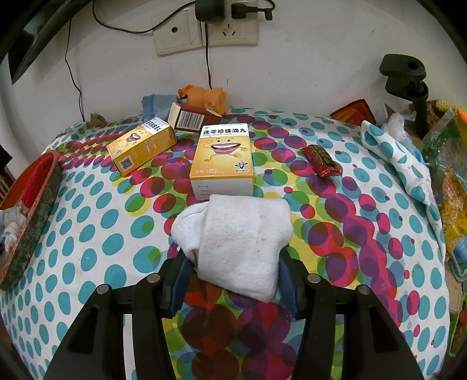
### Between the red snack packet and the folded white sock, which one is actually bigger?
the folded white sock

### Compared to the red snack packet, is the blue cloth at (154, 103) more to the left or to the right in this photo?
left

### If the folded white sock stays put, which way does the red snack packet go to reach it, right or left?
left

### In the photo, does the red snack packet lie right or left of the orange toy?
right

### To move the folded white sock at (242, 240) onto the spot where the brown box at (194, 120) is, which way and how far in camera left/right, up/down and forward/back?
5.2 cm left, 11.5 cm up and 10.6 cm forward

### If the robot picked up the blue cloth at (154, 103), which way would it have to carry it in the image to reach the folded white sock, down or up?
down

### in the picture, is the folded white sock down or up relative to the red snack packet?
down

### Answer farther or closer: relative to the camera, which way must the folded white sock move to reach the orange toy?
farther

